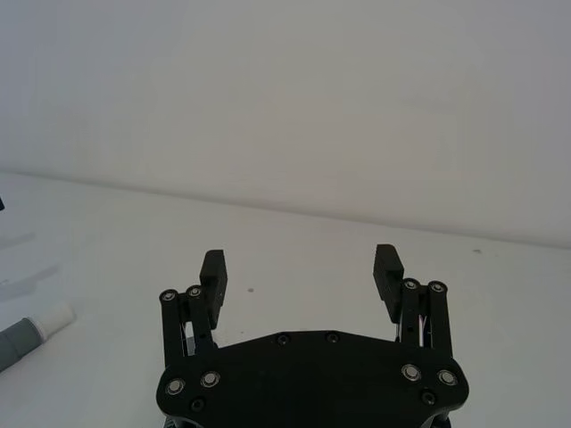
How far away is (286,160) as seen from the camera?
45.2cm

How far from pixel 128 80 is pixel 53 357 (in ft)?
1.093

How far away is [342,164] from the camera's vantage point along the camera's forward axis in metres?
0.436

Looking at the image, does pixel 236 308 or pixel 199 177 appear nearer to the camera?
pixel 236 308

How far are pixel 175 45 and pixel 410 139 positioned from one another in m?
0.295

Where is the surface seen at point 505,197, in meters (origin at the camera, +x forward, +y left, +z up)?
(0.409, -0.257, 0.019)

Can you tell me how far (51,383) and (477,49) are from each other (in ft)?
1.543

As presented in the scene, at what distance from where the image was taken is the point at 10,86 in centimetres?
49.6

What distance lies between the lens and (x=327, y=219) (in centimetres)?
47.0

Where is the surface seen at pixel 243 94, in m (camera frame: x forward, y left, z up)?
(0.419, 0.053, 0.143)

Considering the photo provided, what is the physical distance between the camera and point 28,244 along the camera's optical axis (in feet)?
1.351

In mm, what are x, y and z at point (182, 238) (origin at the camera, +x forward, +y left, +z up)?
(429, 128, -30)

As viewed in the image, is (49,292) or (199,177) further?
(199,177)

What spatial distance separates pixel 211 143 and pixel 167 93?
8.2cm

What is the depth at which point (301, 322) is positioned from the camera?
328 millimetres

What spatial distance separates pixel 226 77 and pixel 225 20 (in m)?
0.060

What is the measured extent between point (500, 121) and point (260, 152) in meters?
0.274

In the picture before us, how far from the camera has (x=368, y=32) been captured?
1.148 ft

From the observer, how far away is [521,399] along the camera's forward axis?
0.851 feet

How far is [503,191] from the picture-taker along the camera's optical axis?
0.406 m

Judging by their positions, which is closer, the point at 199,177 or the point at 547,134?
the point at 547,134
